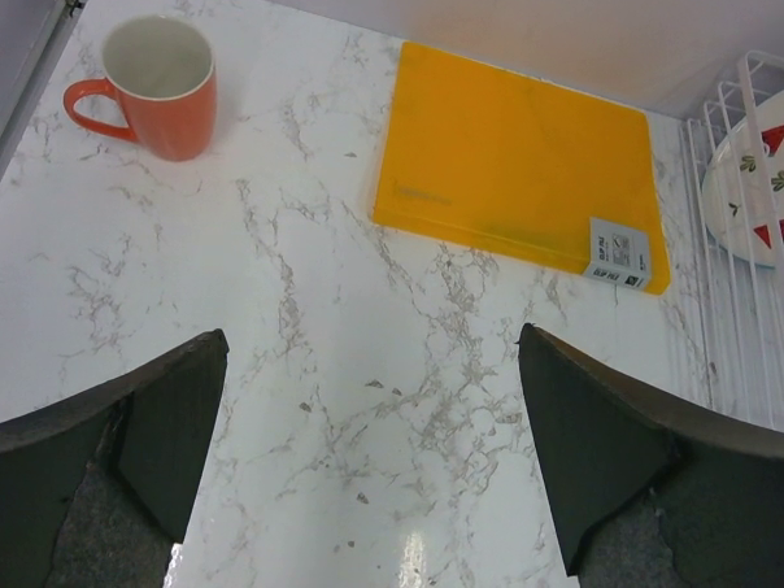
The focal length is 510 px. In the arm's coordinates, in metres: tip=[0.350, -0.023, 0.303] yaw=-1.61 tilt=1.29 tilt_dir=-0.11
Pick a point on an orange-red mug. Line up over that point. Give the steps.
Orange-red mug: at (159, 62)
Spot straight below the gripper: (298, 440)
Error right in the image ≈ -0.135 m
Error up in the image ≈ 0.287 m
Image right, in the arm's axes = (cos(yaw), sin(yaw)) = (cos(-1.61), sin(-1.61)) = (-0.039, -0.999)
Image up, in the arm's axes = (-sin(yaw), cos(yaw)) = (0.999, -0.039)
Move = error right * image right + error up * image up = -0.135 * (-0.039, -0.999) + 0.287 * (0.999, -0.039) = (0.292, 0.124) m
New position = tip + move = (0.350, -0.023) + (0.292, 0.124) = (0.642, 0.101) m
Length of the move = sqrt(0.292^2 + 0.124^2) = 0.317 m
Lined up before the move (within 0.02 m)? 0.317 >= 0.02, so no
